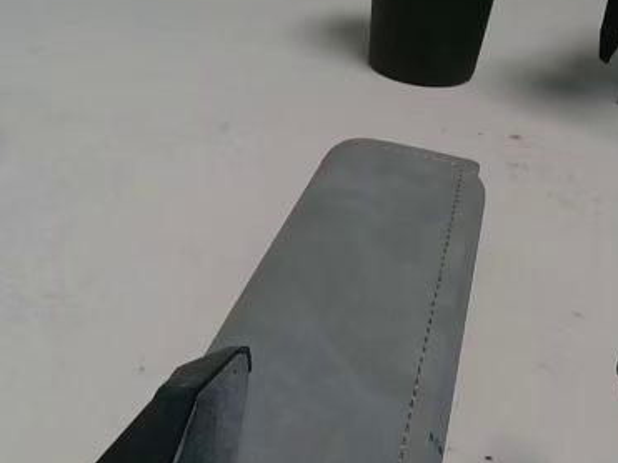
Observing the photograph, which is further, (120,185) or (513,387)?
(120,185)

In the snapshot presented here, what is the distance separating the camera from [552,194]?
0.266 m

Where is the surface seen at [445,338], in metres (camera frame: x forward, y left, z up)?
(0.155, -0.034, -0.026)

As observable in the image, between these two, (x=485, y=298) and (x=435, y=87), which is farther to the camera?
(x=435, y=87)

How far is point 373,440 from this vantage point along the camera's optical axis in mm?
126

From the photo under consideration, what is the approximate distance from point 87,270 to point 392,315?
3.99 inches

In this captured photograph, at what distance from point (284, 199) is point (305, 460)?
0.139m

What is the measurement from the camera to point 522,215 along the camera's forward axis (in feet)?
0.818

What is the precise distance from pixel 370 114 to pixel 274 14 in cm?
14.9

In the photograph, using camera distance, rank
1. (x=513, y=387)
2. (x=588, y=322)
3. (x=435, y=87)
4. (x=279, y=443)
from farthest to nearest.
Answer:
(x=435, y=87) > (x=588, y=322) > (x=513, y=387) > (x=279, y=443)

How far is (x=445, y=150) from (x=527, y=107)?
7.7 centimetres

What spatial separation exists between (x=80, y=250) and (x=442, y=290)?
117 mm

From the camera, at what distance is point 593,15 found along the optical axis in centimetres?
50.0

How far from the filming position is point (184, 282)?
0.204 meters

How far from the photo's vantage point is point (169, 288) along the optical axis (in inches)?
7.92

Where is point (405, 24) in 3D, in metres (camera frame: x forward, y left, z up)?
(0.338, -0.050, 0.104)

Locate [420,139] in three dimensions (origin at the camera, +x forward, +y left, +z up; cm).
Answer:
(29.9, -5.1, 4.2)

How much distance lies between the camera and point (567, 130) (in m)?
0.318

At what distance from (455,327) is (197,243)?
9.6 centimetres

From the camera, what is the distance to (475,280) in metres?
0.213

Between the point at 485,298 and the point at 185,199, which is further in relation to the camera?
the point at 185,199

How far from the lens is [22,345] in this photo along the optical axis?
0.178 meters

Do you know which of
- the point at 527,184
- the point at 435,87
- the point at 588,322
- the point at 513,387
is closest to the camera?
the point at 513,387
